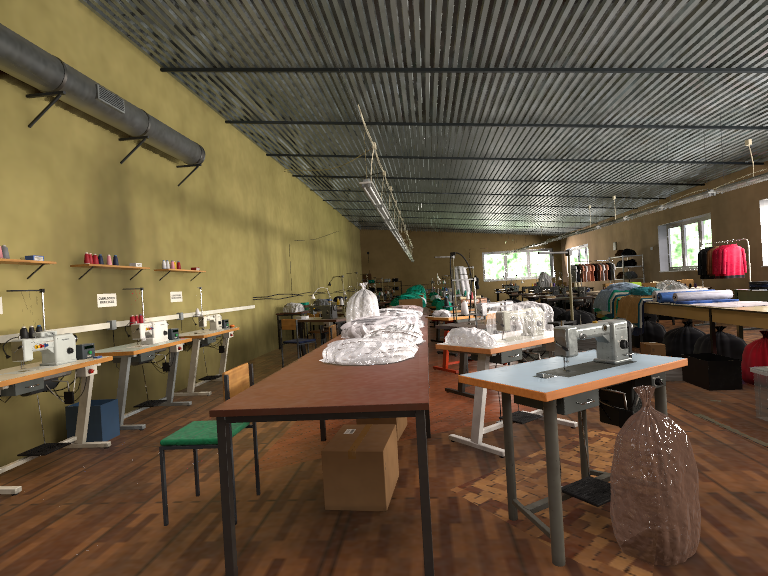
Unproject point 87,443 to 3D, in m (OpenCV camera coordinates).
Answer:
(-2.559, 1.342, 4.035)

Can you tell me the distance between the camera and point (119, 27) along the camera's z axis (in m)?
5.404

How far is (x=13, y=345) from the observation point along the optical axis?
11.254ft

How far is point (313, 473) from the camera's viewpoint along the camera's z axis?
320.8 centimetres

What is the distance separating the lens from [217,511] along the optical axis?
2.724 metres

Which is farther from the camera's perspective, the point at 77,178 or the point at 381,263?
the point at 381,263

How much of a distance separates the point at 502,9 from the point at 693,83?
3188 millimetres

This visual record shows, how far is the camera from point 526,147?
924.9cm

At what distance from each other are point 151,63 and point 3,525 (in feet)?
18.373

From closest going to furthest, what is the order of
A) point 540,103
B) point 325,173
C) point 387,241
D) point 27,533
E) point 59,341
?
1. point 27,533
2. point 59,341
3. point 540,103
4. point 325,173
5. point 387,241

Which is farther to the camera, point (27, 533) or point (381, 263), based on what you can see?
point (381, 263)

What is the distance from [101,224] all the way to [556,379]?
4.908 metres

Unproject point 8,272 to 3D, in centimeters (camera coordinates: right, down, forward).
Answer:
(-310.6, -12.8, 386.7)

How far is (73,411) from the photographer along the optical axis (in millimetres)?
4205

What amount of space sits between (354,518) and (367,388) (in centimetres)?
81.4

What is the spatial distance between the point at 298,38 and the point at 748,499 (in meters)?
5.782

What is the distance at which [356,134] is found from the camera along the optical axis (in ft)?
29.423

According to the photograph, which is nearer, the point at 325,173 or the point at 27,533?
the point at 27,533

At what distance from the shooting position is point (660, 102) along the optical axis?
6.901m

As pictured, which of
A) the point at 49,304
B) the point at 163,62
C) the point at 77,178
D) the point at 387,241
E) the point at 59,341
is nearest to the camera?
the point at 59,341

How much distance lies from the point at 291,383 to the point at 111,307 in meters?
3.590

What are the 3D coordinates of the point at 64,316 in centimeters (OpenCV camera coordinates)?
(-303.1, 27.0, 443.5)

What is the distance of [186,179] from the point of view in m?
6.895
